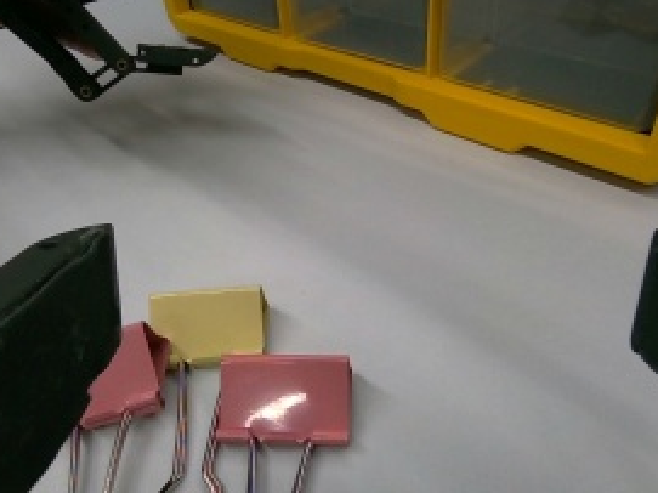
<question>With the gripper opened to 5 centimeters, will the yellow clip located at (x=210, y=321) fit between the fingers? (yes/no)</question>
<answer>yes</answer>
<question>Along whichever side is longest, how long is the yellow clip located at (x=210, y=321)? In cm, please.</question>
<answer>Best guess, 4.0 centimeters.</answer>
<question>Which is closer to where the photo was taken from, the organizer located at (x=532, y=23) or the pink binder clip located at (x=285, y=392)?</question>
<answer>Pretty sure it's the pink binder clip.</answer>
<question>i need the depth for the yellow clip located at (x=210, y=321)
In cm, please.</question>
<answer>About 19.0 centimeters from the camera.</answer>
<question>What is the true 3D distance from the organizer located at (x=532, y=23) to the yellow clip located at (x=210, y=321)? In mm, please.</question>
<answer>It's about 201 millimeters.</answer>
